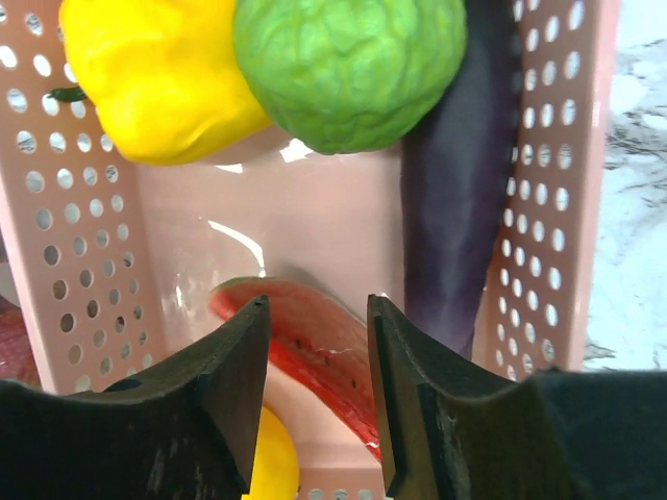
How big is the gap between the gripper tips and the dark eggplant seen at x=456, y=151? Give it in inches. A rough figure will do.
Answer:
Around 3in to the dark eggplant seen at x=456, y=151.
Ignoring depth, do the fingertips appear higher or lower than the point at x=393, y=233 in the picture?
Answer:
In the picture, the fingertips appear lower than the point at x=393, y=233.
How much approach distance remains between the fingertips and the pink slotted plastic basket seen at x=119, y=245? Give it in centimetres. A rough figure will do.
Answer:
Around 6cm to go.
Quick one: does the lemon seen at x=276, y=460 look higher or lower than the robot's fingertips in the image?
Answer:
The lemon seen at x=276, y=460 is lower in the image.
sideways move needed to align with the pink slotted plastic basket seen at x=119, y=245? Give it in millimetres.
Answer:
Estimate: 104mm left.
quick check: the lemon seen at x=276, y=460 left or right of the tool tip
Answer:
Left, judging by the image.
